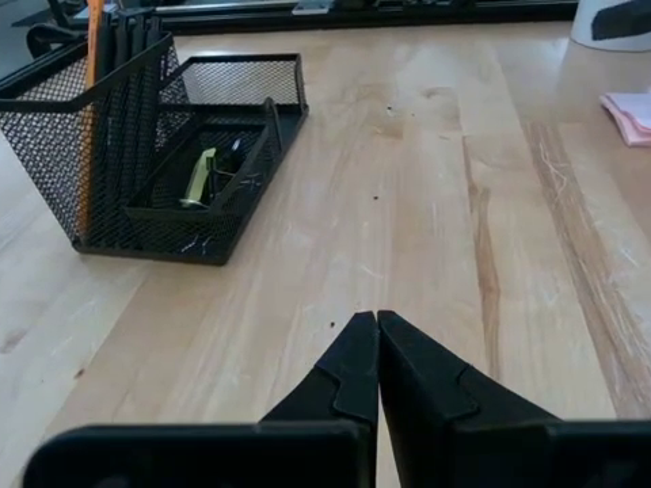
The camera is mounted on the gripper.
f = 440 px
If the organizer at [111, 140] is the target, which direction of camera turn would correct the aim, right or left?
Left.
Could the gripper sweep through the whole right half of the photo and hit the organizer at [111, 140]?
No.
